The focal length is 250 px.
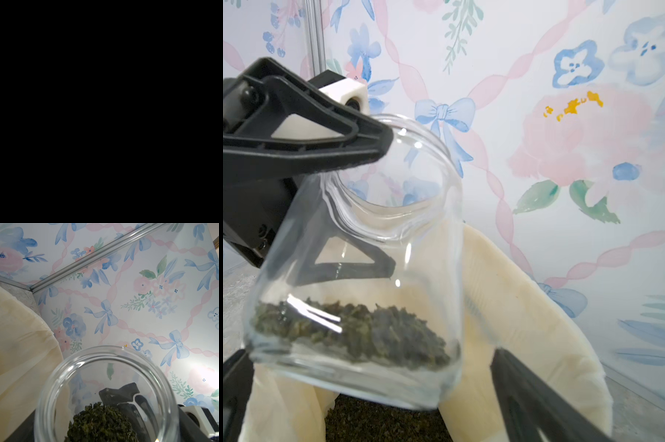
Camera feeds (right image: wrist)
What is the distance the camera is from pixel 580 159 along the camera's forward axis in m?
0.495

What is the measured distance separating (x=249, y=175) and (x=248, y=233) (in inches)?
1.87

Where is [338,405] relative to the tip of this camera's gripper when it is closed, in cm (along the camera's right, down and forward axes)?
(-13.9, 22.3, 27.0)

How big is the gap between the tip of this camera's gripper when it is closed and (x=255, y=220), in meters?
0.096

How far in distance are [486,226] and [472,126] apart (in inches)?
8.22

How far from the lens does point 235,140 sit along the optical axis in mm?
77

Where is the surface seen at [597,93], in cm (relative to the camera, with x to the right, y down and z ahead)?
(22.2, -18.1, 45.5)

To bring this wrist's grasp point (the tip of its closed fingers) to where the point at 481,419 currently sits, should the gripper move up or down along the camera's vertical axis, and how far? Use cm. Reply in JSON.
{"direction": "down", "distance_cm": 17.1}

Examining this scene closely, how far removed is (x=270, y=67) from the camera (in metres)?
0.096

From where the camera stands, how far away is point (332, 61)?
661 millimetres

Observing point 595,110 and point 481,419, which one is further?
point 595,110

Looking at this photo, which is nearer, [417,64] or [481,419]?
[481,419]

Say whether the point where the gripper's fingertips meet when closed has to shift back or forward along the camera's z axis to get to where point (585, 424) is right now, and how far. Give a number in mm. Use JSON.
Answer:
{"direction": "back", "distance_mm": 21}

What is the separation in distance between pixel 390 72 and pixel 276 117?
1.886 feet

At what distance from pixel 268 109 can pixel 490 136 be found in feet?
1.610

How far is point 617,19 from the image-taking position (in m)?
0.419

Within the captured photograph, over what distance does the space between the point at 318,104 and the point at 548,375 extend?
0.826 feet

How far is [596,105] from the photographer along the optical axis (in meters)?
0.461

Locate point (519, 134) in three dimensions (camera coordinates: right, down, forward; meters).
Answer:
(0.133, -0.151, 0.522)

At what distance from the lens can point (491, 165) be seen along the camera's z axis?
0.566 metres

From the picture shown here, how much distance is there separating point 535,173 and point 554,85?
13.8 cm

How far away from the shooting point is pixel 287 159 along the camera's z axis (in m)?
0.082

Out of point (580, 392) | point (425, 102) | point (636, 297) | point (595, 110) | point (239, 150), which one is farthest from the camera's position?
point (425, 102)

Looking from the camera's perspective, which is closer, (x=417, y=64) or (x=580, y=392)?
(x=580, y=392)

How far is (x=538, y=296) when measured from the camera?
25.3 cm

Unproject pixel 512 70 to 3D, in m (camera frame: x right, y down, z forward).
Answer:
(0.114, -0.249, 0.489)

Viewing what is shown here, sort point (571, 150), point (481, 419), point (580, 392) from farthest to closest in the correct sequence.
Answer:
point (571, 150), point (481, 419), point (580, 392)
